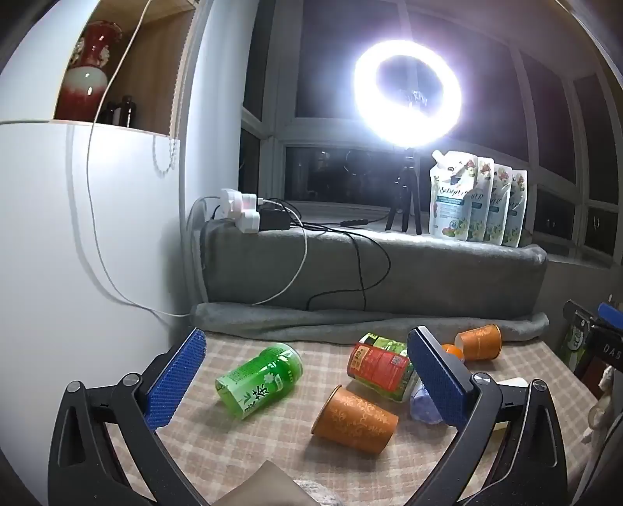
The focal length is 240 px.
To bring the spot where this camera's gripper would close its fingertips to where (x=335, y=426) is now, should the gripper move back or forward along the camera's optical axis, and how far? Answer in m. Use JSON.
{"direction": "forward", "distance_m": 0.080}

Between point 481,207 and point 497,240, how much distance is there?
4.19 inches

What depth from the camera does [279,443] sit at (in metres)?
0.225

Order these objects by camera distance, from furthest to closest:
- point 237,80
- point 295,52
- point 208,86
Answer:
point 295,52, point 237,80, point 208,86

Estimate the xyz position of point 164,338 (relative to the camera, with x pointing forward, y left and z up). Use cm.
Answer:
(41.8, 29.5, -16.5)

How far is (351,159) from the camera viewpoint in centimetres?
112.6

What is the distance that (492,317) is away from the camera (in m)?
0.431

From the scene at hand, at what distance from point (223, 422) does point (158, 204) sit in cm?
38.7

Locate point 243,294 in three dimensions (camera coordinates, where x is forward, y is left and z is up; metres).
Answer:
(0.485, 0.133, -0.073)

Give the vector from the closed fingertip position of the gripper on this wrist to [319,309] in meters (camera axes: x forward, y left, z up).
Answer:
(0.342, -0.024, -0.065)

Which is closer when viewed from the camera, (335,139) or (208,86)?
(208,86)

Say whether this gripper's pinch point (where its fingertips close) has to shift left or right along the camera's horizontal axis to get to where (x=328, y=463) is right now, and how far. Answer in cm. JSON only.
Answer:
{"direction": "right", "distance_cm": 2.4}

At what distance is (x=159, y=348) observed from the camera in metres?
0.397

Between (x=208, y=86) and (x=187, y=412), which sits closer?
(x=187, y=412)

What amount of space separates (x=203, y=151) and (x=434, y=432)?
2.308ft

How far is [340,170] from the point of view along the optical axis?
1153 millimetres

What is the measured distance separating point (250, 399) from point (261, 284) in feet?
0.842

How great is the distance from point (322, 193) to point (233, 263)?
0.841m

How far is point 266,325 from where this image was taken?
436mm

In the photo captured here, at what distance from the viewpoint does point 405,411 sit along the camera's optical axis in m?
0.271

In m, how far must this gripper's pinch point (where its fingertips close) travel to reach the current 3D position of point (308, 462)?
0.207

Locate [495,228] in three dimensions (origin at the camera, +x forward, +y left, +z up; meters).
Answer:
(0.495, -0.506, 0.083)

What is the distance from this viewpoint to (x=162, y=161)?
1.227 ft

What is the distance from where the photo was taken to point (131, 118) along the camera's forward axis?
1.210 ft

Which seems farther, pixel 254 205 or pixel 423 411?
pixel 254 205

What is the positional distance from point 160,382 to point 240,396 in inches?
8.50

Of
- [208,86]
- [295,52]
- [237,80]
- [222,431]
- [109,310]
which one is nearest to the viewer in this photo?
[222,431]
